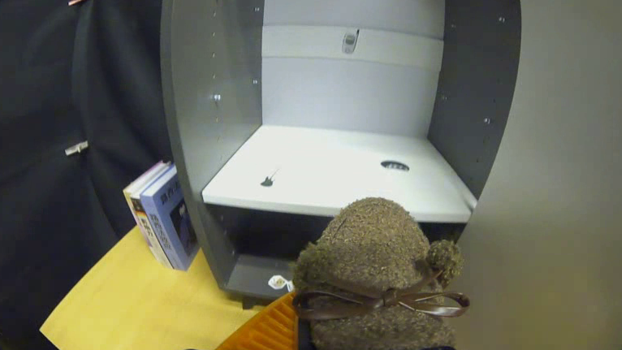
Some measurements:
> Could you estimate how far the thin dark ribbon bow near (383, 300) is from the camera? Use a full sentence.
Looking through the camera, the thin dark ribbon bow near (383, 300) is about 4.1 inches away.
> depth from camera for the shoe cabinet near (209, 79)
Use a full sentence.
Measured from the camera, the shoe cabinet near (209, 79) is 11.6 inches away.
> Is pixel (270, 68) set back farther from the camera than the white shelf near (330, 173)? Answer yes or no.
Yes.
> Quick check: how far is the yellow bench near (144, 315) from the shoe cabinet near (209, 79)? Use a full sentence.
The shoe cabinet near (209, 79) lies at a distance from the yellow bench near (144, 315) of about 21.3 inches.
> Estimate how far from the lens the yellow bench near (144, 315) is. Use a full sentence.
From the viewpoint of this photo, the yellow bench near (144, 315) is 16.0 inches away.
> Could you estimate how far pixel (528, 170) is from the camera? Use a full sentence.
In this image, the depth of pixel (528, 170) is roughly 7.3 inches.
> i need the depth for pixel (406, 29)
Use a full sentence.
The camera sees pixel (406, 29) at a depth of 15.6 inches.
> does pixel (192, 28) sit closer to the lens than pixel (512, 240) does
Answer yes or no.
No.
